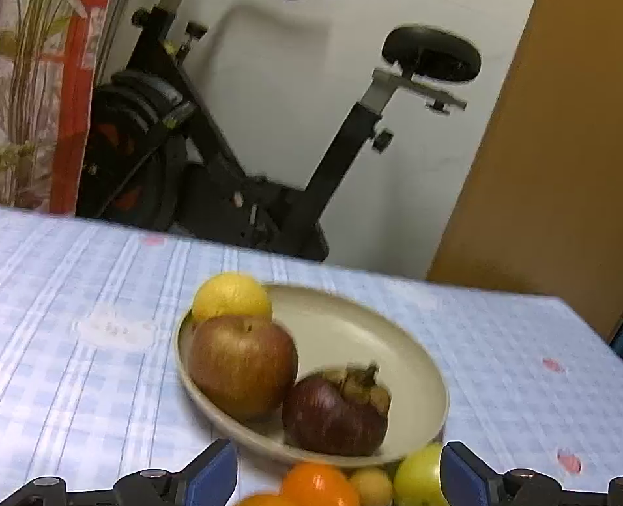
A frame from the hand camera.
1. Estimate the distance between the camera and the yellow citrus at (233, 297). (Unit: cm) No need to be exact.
31 cm
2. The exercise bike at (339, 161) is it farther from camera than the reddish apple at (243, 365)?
yes
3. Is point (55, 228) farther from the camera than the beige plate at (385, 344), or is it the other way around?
point (55, 228)
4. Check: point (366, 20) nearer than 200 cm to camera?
yes
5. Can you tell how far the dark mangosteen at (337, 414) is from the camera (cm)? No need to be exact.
24 cm
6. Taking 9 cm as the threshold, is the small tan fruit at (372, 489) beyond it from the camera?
yes
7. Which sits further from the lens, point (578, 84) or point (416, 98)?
point (416, 98)
